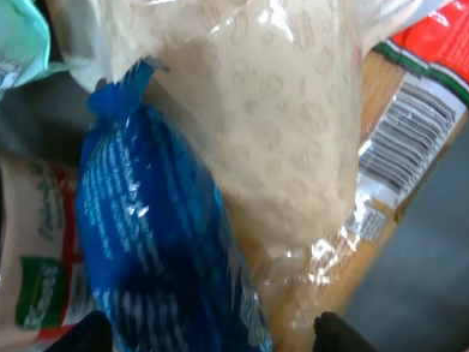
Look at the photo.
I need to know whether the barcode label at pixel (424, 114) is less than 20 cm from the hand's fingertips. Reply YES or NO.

YES

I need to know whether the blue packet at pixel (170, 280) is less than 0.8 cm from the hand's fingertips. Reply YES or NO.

NO

